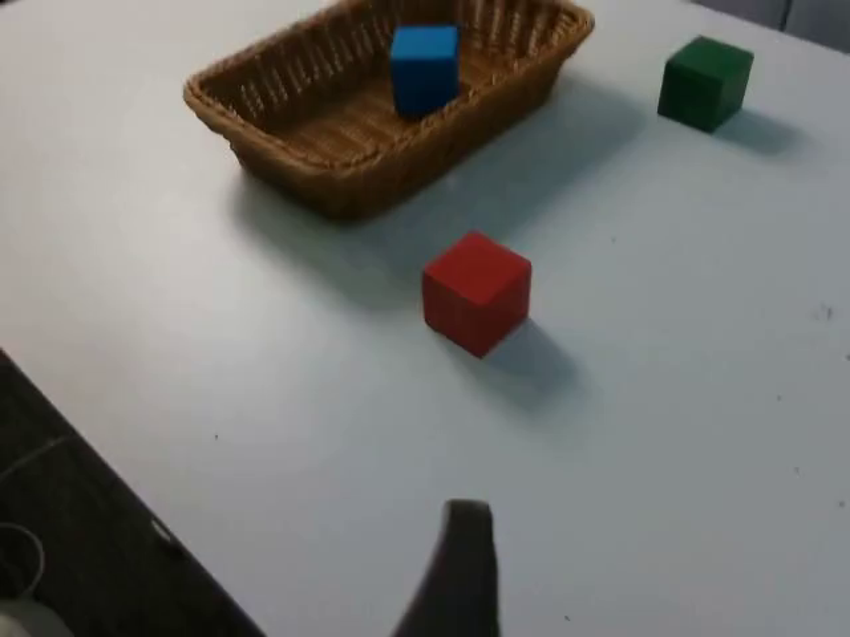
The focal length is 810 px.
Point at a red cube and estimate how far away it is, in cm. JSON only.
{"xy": [476, 292], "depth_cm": 48.9}
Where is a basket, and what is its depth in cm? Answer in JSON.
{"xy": [384, 100], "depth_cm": 70.4}
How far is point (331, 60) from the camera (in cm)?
70.8
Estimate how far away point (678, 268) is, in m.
0.56
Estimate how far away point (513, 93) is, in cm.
63.8
